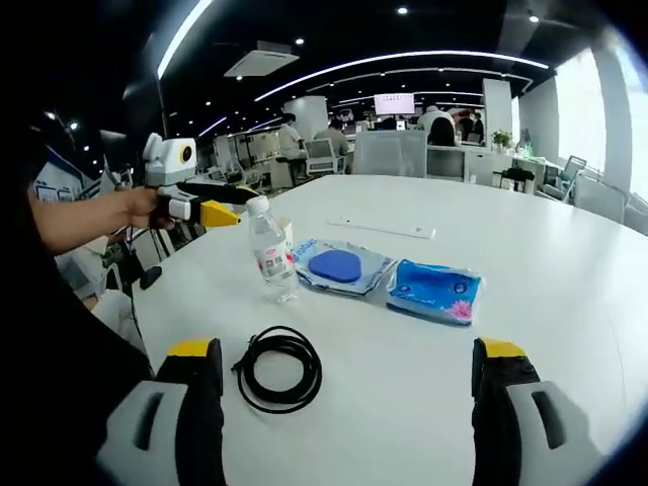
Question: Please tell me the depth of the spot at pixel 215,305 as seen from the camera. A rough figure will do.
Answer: 37 cm or so.

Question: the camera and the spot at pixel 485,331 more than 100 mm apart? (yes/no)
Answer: Yes

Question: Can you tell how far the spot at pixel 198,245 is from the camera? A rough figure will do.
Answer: The spot at pixel 198,245 sits about 64 cm away.

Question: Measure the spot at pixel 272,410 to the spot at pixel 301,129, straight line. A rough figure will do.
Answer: Best guess: 499 cm.

